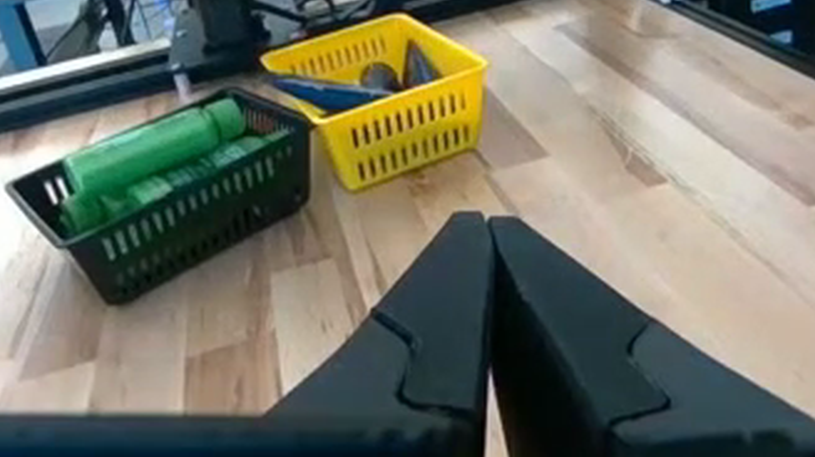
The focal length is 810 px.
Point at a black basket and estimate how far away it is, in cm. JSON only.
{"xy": [155, 242], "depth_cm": 42.3}
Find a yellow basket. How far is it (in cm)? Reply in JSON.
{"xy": [416, 127], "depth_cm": 48.5}
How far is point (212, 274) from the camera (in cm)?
43.8
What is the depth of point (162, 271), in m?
0.432
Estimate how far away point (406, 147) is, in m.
0.490
